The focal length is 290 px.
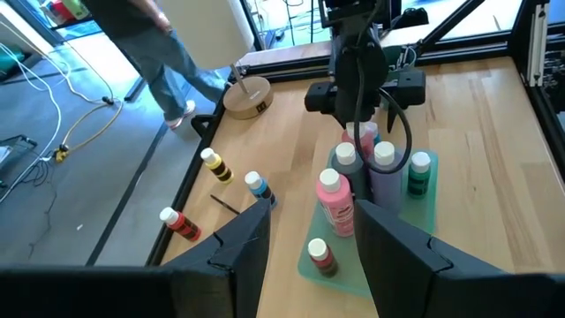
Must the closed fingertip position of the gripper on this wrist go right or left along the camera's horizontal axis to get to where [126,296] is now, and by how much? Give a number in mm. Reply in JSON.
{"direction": "left", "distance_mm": 30}

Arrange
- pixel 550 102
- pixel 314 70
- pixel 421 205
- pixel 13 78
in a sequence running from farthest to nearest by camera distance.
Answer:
pixel 13 78, pixel 314 70, pixel 550 102, pixel 421 205

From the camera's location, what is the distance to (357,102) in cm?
36.2

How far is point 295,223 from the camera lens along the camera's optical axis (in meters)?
0.552

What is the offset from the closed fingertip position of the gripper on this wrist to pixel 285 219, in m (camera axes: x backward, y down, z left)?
(-0.454, 0.094, 0.009)

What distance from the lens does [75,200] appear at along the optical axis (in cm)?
212.1

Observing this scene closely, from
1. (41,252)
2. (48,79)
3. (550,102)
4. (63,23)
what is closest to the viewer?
(550,102)

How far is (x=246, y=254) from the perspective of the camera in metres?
0.069

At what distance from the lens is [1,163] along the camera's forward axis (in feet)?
8.454

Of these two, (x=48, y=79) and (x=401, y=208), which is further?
(x=48, y=79)

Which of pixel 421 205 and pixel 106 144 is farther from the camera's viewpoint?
pixel 106 144

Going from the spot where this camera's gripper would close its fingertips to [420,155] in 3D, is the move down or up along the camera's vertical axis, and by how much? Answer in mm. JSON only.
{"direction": "up", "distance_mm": 28}

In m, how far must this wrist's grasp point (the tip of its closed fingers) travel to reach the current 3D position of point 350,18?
0.303

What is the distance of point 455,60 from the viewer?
2.210ft

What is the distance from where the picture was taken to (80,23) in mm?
2126

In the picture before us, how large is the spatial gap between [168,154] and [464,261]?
225.6 cm

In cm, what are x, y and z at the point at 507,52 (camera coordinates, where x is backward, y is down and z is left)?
(-63.9, -24.7, -50.2)

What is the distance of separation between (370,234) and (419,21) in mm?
1619

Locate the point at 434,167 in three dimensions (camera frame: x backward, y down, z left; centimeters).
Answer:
(-52.1, 1.0, -27.4)

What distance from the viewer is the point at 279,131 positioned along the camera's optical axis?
0.713 m

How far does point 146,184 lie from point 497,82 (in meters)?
2.018

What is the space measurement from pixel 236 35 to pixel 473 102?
52.3 centimetres

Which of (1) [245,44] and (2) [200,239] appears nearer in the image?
(2) [200,239]

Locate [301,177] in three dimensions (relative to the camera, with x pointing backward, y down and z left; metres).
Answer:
(-0.614, 0.032, -0.035)

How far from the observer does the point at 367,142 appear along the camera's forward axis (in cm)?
44.7

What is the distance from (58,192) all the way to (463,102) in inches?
108.17

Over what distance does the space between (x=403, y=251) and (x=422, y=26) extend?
894 mm
